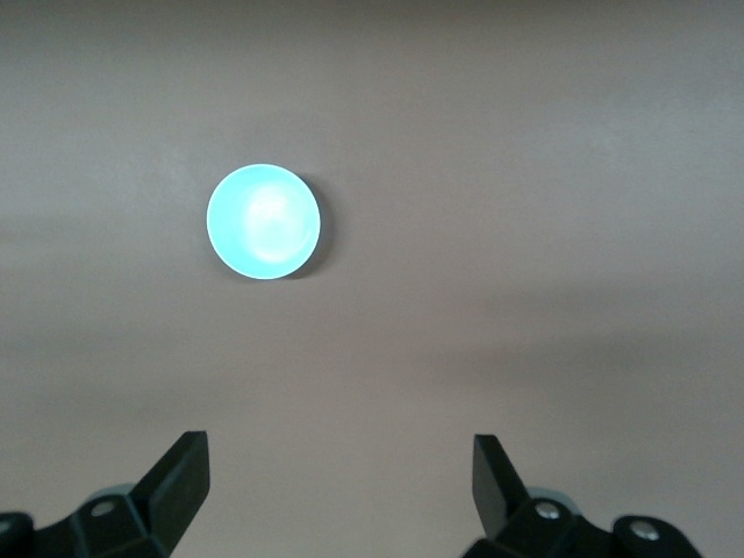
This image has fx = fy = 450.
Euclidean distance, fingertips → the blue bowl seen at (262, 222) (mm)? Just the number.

386

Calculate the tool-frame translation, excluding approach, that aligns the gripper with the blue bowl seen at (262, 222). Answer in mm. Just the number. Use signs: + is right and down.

(-113, -85)

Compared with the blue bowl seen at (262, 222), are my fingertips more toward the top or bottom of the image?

bottom

